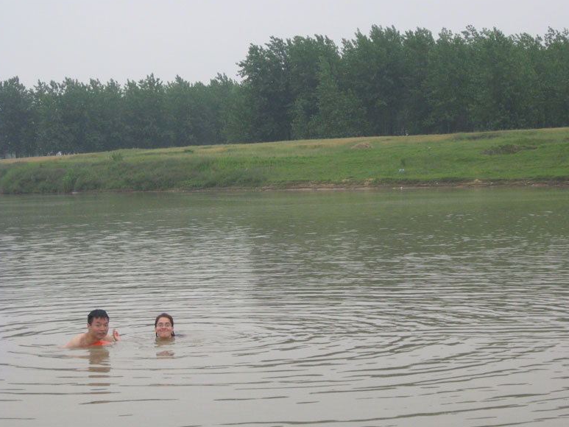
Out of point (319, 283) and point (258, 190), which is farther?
point (258, 190)

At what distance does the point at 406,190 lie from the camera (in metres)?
60.9

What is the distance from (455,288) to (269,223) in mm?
19015

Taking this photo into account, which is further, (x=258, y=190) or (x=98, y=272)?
(x=258, y=190)

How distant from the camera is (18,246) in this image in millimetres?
29274

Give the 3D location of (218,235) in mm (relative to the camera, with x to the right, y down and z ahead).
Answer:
(-2600, 852, 31116)

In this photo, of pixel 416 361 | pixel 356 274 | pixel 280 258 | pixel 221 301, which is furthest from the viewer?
pixel 280 258

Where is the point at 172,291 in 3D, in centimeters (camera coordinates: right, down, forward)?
(-251, 176, 1779)

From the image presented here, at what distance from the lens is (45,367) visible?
37.1 feet

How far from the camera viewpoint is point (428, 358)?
1108 cm

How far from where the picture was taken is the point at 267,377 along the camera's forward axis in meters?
10.4

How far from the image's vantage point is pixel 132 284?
1906 centimetres

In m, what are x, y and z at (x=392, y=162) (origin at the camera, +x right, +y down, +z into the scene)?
(9.97, -4.71, 72.97)

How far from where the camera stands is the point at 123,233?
33329 mm

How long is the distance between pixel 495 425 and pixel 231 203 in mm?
44889

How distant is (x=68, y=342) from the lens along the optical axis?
12768mm

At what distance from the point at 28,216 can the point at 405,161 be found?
122ft

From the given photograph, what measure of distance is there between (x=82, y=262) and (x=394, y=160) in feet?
174

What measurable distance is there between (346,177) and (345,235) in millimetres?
40320

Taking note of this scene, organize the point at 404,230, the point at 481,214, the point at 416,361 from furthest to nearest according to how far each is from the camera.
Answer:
the point at 481,214
the point at 404,230
the point at 416,361

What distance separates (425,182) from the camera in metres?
64.5

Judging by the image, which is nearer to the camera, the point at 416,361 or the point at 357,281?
the point at 416,361

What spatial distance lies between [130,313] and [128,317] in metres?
0.42
